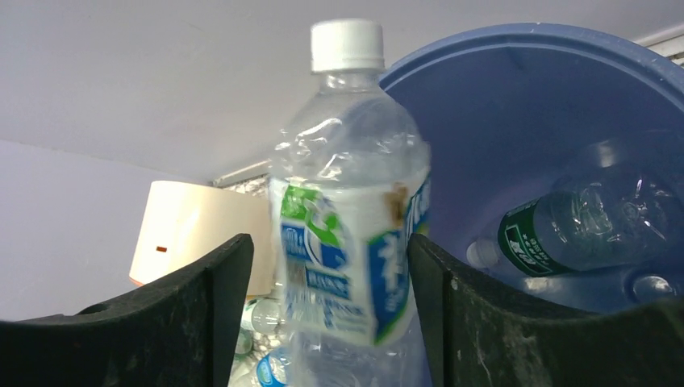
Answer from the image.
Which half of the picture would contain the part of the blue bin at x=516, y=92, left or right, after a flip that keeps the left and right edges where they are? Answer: right
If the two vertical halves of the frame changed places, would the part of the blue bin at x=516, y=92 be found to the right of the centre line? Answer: no
